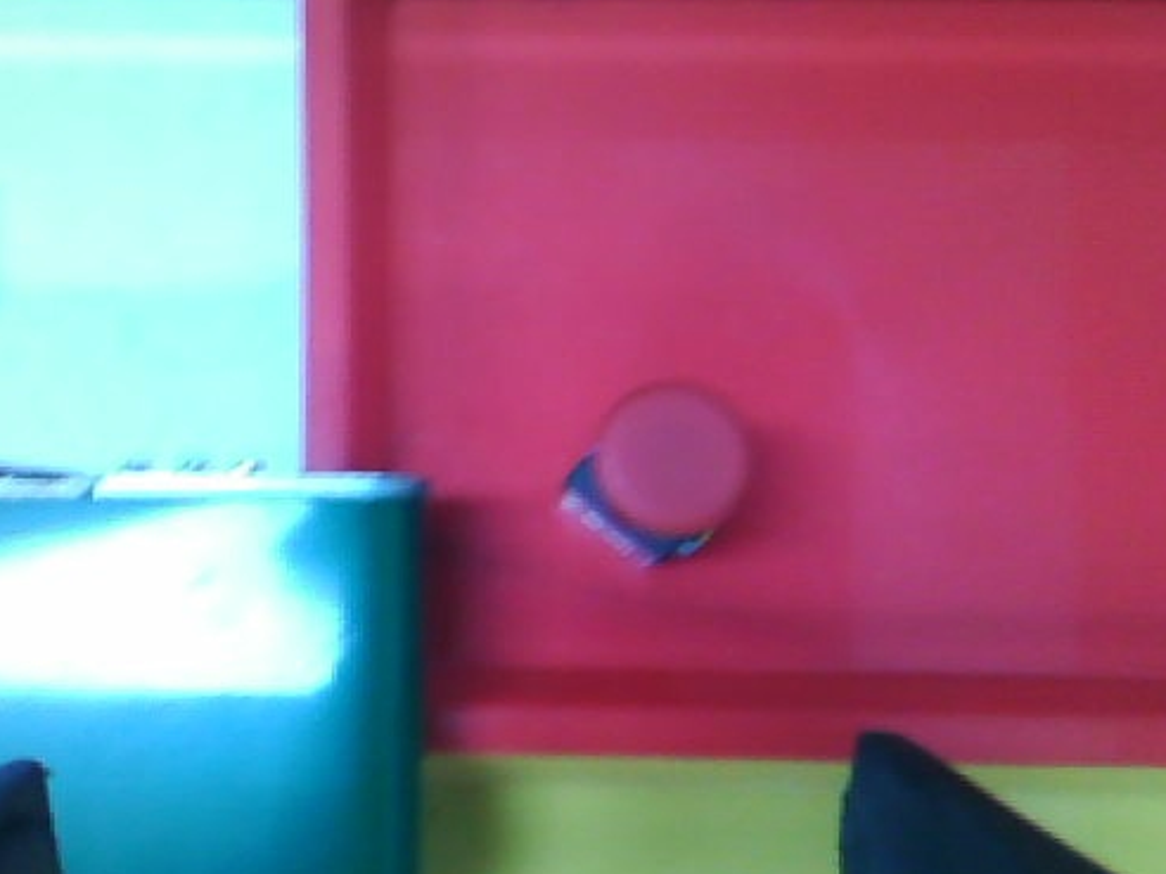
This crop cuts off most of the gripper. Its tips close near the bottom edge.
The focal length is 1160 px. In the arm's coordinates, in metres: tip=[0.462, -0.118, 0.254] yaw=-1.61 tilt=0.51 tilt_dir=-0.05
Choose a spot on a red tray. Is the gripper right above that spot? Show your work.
Red tray: pixel (892, 216)
Where the gripper would land: (462, 748)
Gap right in the picture ≈ 0.134 m
Gap up in the picture ≈ 0.155 m
Picture right, in the arm's axes = (cos(yaw), sin(yaw)) = (cos(-1.61), sin(-1.61)) = (-0.039, -0.999)
Picture up, in the arm's axes = (-sin(yaw), cos(yaw)) = (0.999, -0.039)
Move = gap right × picture right + gap up × picture up = 0.134 × (-0.039, -0.999) + 0.155 × (0.999, -0.039) = (0.150, -0.140) m
New position = tip + move = (0.462, -0.118) + (0.150, -0.140) = (0.612, -0.258) m
Length of the move = √(0.150² + (-0.140)²) = 0.205 m
Lined up (within 0.02 m)? 0.205 ≥ 0.02, so no
